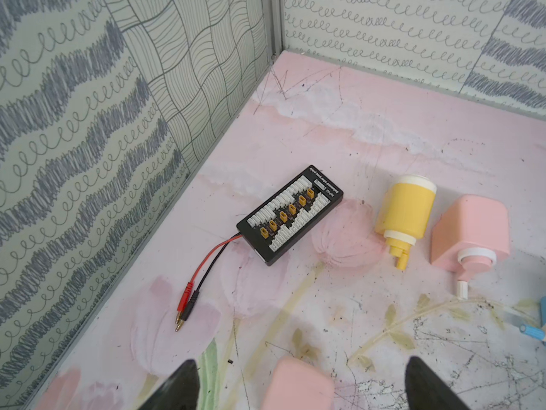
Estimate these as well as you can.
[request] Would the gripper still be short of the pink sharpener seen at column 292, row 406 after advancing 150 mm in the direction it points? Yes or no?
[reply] no
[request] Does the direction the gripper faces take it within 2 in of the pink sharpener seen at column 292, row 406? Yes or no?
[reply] no
